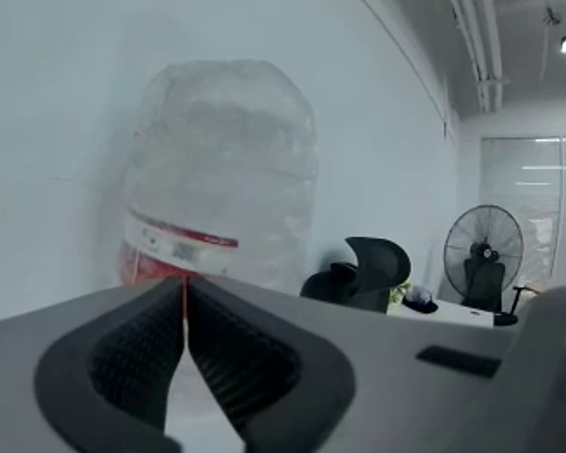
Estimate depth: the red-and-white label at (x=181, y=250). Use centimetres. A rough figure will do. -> 25cm.
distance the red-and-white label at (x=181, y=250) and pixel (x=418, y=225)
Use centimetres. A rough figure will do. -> 201cm.
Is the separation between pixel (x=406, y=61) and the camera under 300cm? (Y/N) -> Y.
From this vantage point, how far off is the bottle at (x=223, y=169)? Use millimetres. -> 243mm.
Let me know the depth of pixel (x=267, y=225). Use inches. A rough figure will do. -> 11in.
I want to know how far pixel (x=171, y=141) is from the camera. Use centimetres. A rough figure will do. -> 22cm.
